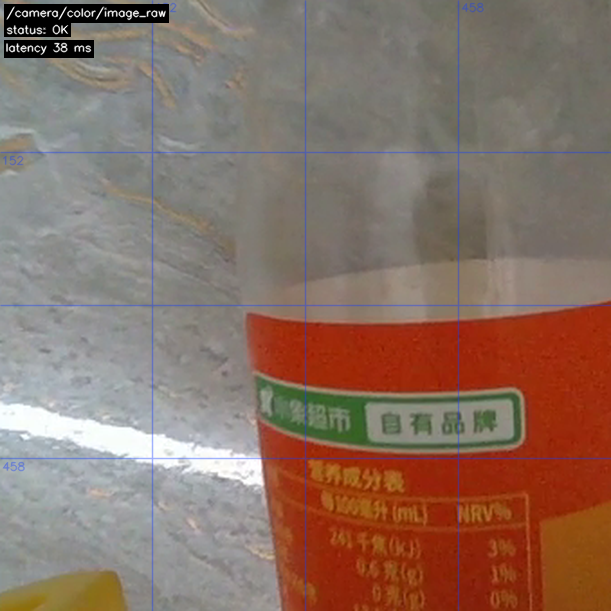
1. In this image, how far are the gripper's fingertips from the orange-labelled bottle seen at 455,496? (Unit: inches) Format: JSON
{"value_in": 1.0}
